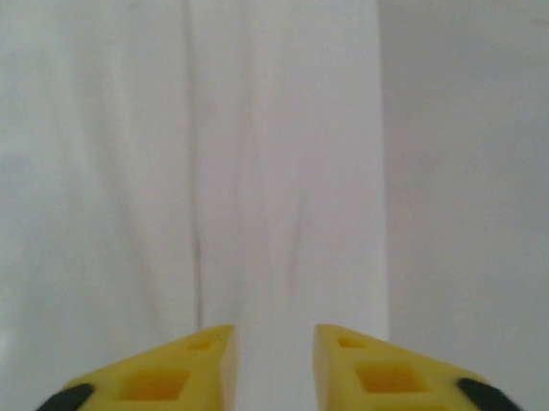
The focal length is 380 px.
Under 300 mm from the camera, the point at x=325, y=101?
yes
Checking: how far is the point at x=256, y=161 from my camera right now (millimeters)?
199 mm
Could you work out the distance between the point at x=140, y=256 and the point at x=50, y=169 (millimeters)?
58 mm
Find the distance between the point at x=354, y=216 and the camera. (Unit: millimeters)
213 mm
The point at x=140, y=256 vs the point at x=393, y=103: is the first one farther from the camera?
no
